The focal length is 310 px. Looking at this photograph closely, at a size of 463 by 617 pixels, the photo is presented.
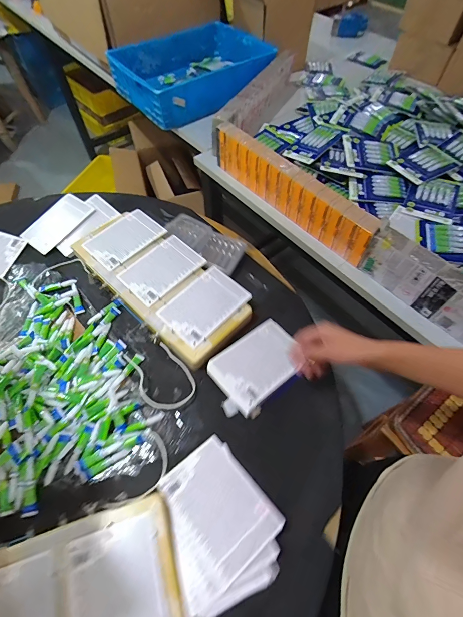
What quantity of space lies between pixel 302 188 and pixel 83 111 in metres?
2.25

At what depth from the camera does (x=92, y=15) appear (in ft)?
3.71

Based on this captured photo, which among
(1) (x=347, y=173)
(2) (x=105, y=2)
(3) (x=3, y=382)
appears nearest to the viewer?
(3) (x=3, y=382)

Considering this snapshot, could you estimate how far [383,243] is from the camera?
0.65 meters

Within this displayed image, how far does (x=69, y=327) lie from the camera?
64.1 cm

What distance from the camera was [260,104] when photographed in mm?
1040

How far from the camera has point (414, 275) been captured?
2.069 feet

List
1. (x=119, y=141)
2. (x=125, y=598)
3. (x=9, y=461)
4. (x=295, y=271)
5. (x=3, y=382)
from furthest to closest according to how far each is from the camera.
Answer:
1. (x=119, y=141)
2. (x=295, y=271)
3. (x=3, y=382)
4. (x=9, y=461)
5. (x=125, y=598)

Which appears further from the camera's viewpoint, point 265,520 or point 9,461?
point 9,461

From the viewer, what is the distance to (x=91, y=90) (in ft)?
6.80

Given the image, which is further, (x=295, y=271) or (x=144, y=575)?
(x=295, y=271)

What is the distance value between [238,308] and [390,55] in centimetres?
160.9

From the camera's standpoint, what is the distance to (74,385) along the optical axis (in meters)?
0.56

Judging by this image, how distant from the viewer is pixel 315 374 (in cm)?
51.6

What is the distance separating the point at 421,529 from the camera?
29.3 cm

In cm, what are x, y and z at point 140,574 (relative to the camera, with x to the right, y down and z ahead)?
(-12.2, 35.7, 41.9)

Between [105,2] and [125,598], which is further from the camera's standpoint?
[105,2]

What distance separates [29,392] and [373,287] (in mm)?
735

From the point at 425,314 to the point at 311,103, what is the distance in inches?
32.78

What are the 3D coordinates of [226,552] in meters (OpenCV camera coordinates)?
(-0.007, 0.339, 0.435)

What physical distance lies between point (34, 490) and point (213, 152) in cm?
93.4

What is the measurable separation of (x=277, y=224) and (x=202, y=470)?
0.61 meters

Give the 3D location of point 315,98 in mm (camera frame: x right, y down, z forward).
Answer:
(293, -728, 1085)
